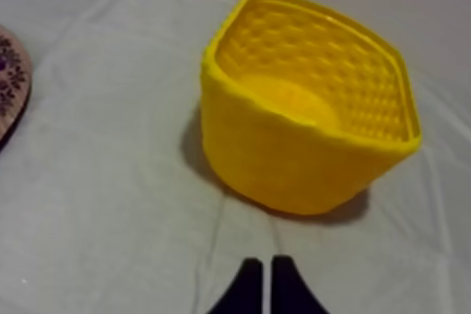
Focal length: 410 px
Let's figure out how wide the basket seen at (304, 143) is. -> Best guess: 0.159 m.
